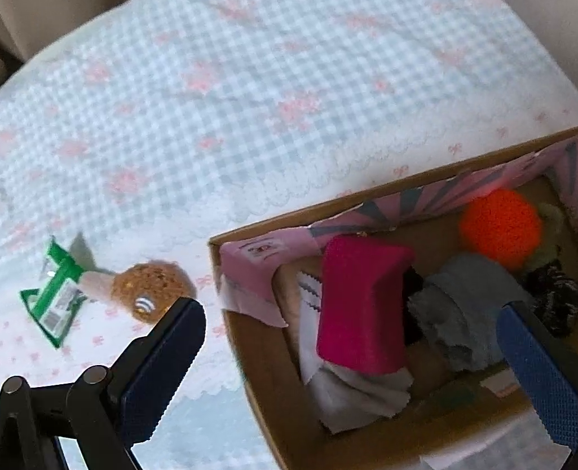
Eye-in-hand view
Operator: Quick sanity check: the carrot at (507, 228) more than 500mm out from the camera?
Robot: No carrot in view
Operator: I'd like the distance from the camera to the grey fluffy cloth at (464, 303). Use mm. Number only.
Robot: 209
Operator: Find a small brown plush. Give the pixel, then the depth in mm.
Robot: (148, 286), 282mm
Operator: Is an orange pompom visible?
Robot: Yes
